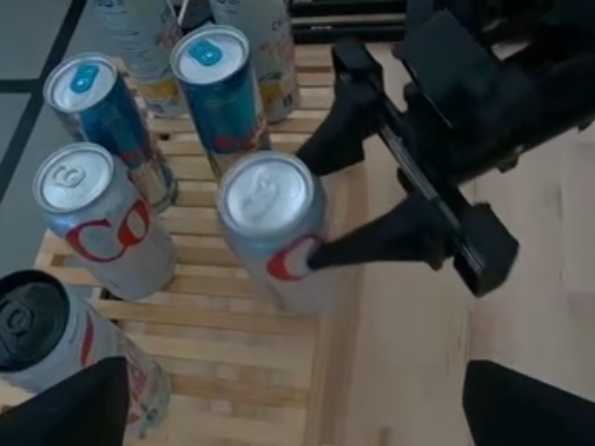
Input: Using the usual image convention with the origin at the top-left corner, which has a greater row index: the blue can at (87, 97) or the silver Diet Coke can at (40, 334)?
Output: The silver Diet Coke can
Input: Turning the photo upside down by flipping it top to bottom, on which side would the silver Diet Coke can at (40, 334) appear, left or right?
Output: Left
